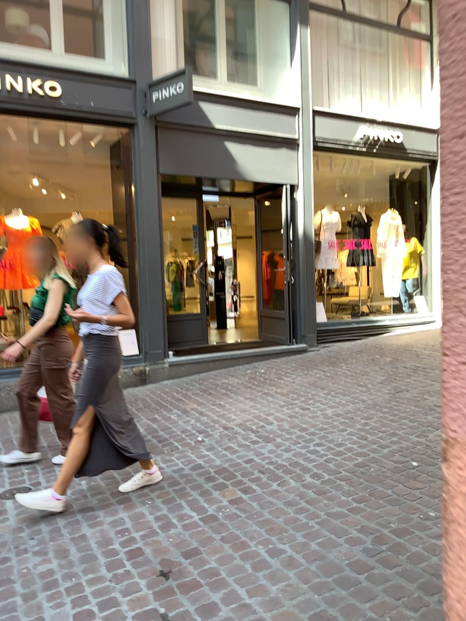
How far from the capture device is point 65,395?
3742 mm

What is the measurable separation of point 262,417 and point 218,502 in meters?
1.57

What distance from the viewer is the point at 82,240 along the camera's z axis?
9.87ft

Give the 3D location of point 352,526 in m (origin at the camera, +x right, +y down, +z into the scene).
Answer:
(0.57, 1.05, 2.49)

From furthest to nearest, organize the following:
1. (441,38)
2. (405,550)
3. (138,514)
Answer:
1. (138,514)
2. (405,550)
3. (441,38)

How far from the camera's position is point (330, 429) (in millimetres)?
3934

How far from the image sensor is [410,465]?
3.09 metres

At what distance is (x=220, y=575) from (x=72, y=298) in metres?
2.10

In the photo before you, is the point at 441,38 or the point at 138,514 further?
the point at 138,514

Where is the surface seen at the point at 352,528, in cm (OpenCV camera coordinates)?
(56, 105, 246)

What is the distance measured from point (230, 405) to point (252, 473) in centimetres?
168

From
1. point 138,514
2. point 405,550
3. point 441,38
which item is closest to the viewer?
point 441,38

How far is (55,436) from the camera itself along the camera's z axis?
12.9ft

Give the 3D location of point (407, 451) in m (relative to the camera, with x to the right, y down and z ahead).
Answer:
(1.11, 0.91, 3.32)

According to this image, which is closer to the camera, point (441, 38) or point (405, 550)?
point (441, 38)

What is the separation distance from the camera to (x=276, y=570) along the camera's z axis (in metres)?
2.20

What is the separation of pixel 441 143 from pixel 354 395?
4414 mm

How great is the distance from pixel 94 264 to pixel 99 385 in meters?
0.71

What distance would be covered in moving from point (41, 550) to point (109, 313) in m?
1.27

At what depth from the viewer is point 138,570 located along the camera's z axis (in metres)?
2.30

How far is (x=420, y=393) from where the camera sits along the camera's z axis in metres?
4.65

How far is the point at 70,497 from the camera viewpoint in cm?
313
